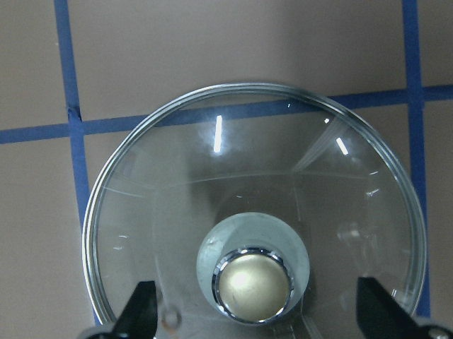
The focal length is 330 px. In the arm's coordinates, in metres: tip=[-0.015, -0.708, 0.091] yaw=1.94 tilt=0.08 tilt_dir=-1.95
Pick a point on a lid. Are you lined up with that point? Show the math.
Lid: at (252, 197)
Going straight down, the gripper lands at: (253, 272)
Gap right in the image ~ 0.001 m
Gap up in the image ~ 0.034 m
Image right, in the arm's axes = (cos(yaw), sin(yaw)) = (cos(1.94), sin(1.94)) = (-0.361, 0.933)
Image up, in the arm's axes = (-sin(yaw), cos(yaw)) = (-0.933, -0.361)
Move = gap right * image right + gap up * image up = 0.001 * (-0.361, 0.933) + 0.034 * (-0.933, -0.361) = (-0.032, -0.011) m
New position = tip + move = (-0.015, -0.708) + (-0.032, -0.011) = (-0.047, -0.719) m
Length of the move = sqrt((-0.032)**2 + (-0.011)**2) = 0.034 m
Lined up (within 0.02 m)? 0.034 >= 0.02, so no
